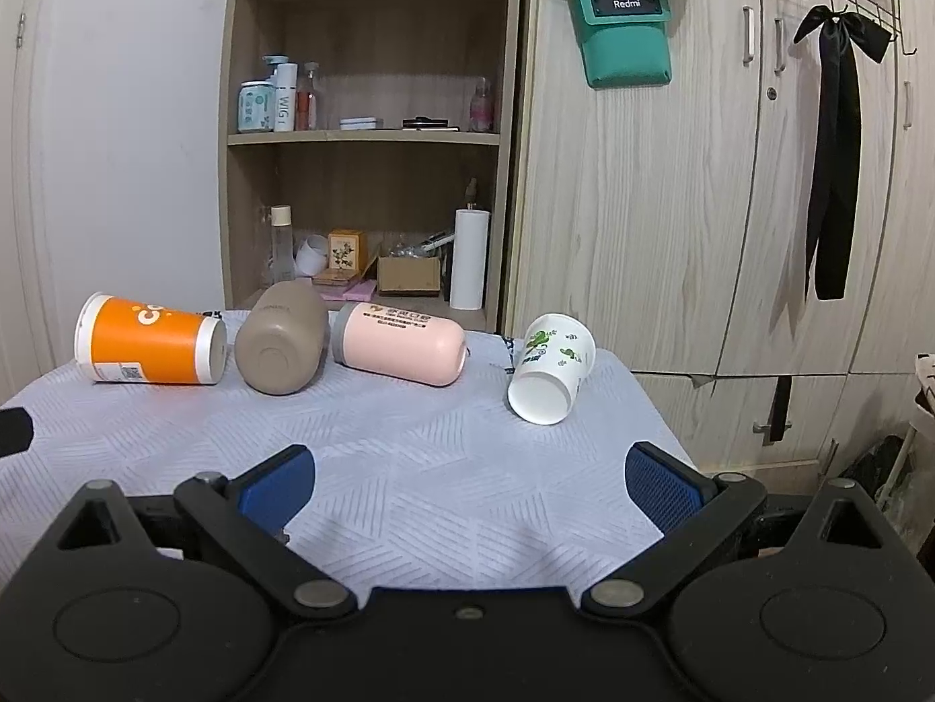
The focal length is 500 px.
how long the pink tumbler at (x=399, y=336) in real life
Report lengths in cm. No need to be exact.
Roughly 13 centimeters.
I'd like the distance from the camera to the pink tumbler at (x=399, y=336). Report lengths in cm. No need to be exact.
It's roughly 44 centimeters from the lens.
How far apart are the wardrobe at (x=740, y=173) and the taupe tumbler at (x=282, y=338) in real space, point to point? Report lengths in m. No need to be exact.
Just about 0.73 meters.
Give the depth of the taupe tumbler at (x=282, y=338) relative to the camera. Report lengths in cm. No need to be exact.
Close to 39 centimeters.
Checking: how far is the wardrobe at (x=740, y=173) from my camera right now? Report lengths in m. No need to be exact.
0.71 meters or so.
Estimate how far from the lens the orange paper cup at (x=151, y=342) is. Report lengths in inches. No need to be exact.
Roughly 15 inches from the viewpoint.
